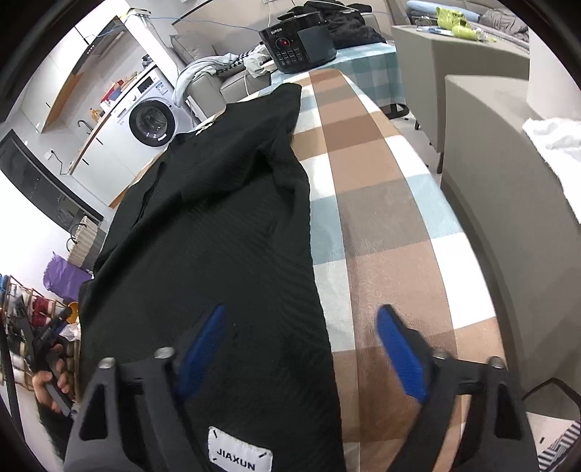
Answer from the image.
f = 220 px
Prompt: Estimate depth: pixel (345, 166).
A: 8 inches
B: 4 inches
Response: A: 8 inches

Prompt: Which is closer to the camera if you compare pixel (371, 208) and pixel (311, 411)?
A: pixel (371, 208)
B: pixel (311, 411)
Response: B: pixel (311, 411)

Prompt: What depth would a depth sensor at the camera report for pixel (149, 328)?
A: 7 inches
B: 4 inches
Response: A: 7 inches

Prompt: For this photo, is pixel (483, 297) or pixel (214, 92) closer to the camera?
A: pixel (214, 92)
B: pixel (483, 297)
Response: B: pixel (483, 297)

